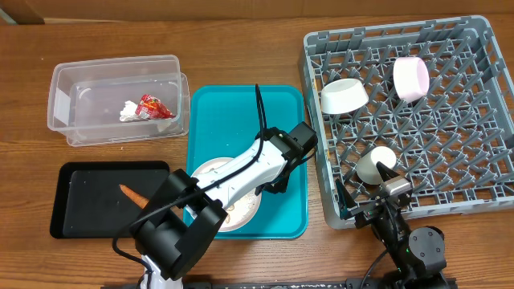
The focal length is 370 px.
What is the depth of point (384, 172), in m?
0.75
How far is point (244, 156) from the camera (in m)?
0.56
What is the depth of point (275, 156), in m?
0.59
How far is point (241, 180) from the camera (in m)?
0.52
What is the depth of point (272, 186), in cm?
79.1
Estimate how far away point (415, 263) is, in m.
0.60
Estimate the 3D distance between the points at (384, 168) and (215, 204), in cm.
41.1
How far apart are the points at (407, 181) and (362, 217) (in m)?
0.12
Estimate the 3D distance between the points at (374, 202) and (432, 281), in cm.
16.1
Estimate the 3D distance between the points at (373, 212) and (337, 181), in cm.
9.3
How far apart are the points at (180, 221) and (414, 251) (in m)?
0.37
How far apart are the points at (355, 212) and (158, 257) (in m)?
0.37
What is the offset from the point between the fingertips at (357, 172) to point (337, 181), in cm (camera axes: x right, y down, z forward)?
-4.5, 1.8, -1.8
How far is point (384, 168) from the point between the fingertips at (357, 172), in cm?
5.2
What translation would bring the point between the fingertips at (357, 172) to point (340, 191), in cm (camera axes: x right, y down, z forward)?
-3.9, 3.8, -1.2
